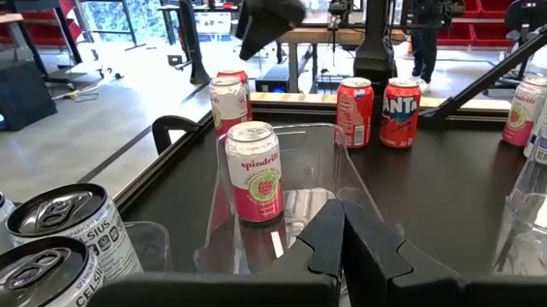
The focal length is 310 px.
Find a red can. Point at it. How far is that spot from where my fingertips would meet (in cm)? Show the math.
Where the fingertips would meet: pixel (342, 216), depth ≈ 11.0 cm
Red can: pixel (355, 94), depth ≈ 54.9 cm
Forward = object depth − fingertip depth = 54.9 − 11.0 = 43.9 cm
Right of the fingertips ≈ 6.5 cm
Down from the fingertips ≈ -13.7 cm
Distance = √(forward² + right² + down²) = √(43.9² + 6.5² + (-13.7)²) = 46.4 cm
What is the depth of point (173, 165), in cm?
57.1
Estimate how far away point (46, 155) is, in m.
2.335
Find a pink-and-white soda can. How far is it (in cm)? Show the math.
Pixel: (253, 144)
Edge pixels: (248, 122), (263, 222)
Apparent span = √((263 − 248)² + (222 − 122)²) = 101 px
Actual span ≈ 13.1 cm
Depth = focal length × actual span / apparent span = 310 × 13.1 / 101 = 40.2 cm
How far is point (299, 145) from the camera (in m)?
0.460
